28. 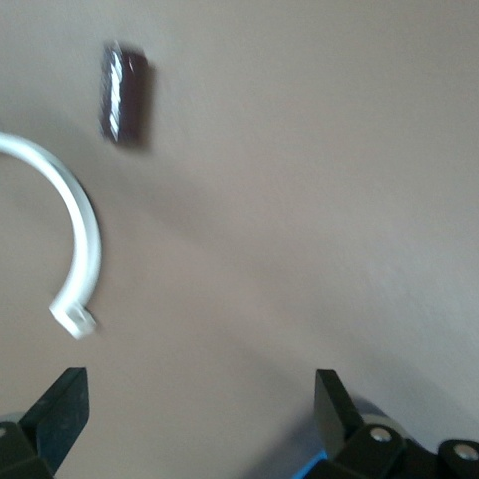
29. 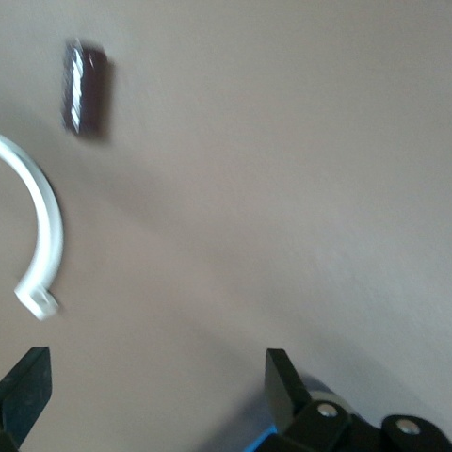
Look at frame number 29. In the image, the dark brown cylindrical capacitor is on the left.
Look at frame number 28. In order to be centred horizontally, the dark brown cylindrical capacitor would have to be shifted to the right.
